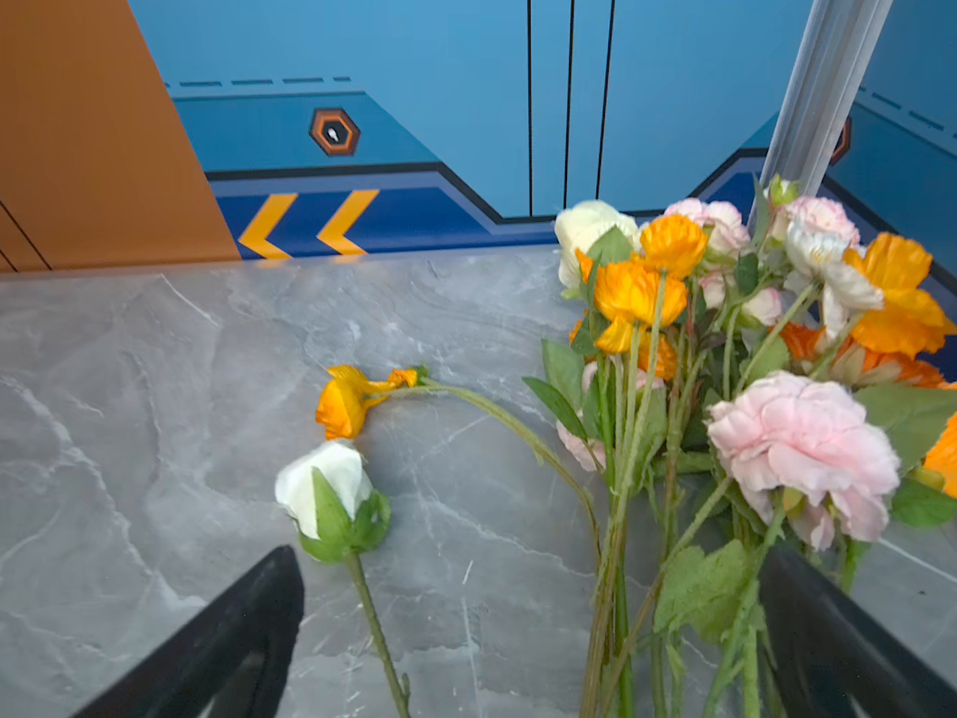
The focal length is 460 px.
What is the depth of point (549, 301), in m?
0.428
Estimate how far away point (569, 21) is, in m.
0.405
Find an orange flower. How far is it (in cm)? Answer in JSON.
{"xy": [906, 327], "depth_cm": 25.3}
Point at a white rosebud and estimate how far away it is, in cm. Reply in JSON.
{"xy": [584, 221], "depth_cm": 34.5}
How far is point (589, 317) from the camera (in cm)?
31.7
